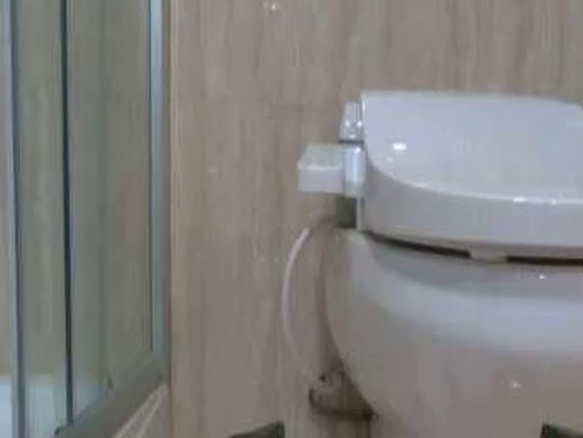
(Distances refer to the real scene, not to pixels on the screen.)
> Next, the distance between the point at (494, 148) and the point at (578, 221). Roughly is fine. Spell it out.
Twenty-one centimetres.
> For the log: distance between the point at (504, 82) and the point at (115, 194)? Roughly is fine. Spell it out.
Eighty-four centimetres.
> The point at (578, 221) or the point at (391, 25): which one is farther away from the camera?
The point at (391, 25).
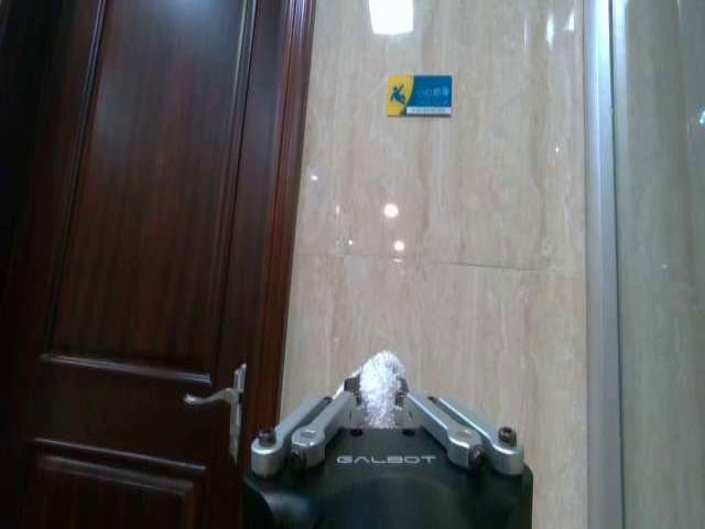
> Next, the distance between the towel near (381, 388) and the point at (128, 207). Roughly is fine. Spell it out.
Eighty-seven centimetres.
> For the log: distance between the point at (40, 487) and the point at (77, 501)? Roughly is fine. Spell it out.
Ten centimetres.
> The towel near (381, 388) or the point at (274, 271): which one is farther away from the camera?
The point at (274, 271).
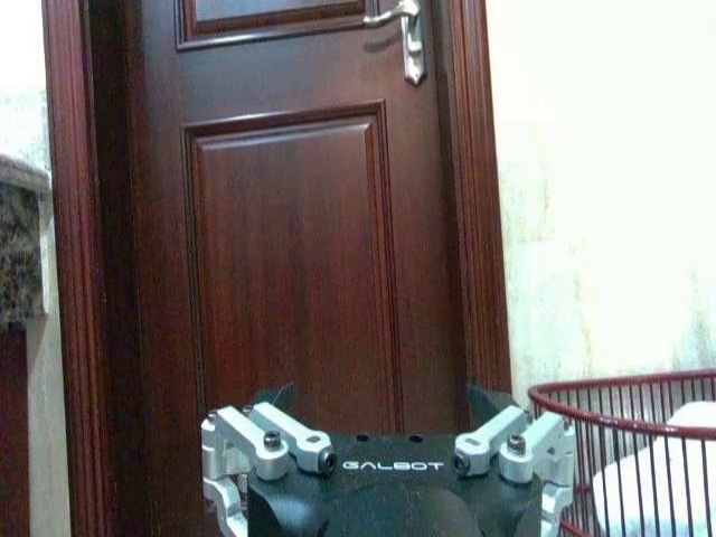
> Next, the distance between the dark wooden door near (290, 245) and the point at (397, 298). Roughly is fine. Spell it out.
Twenty-four centimetres.
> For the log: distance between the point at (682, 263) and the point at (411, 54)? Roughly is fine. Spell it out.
Sixty centimetres.
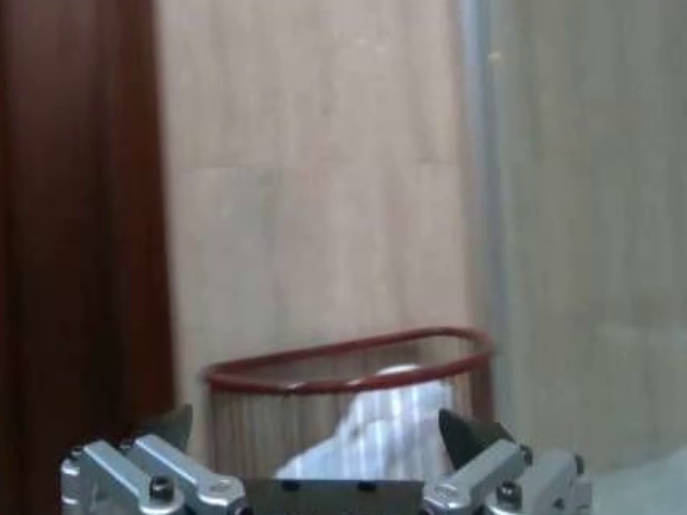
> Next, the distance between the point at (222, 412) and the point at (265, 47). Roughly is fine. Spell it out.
Thirty-nine centimetres.
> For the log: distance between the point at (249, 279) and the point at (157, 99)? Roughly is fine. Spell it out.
Twenty-one centimetres.
